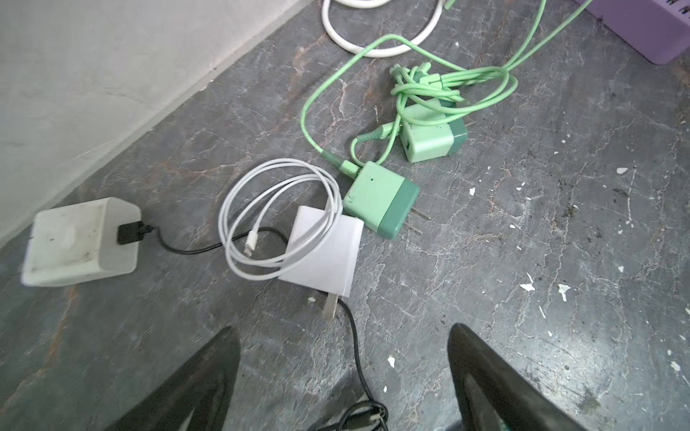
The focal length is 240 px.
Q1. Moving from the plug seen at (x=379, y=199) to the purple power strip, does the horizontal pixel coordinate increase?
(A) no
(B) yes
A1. (B) yes

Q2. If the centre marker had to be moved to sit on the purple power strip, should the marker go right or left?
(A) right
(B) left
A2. (A) right

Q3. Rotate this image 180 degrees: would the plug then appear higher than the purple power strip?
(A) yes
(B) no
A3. (A) yes

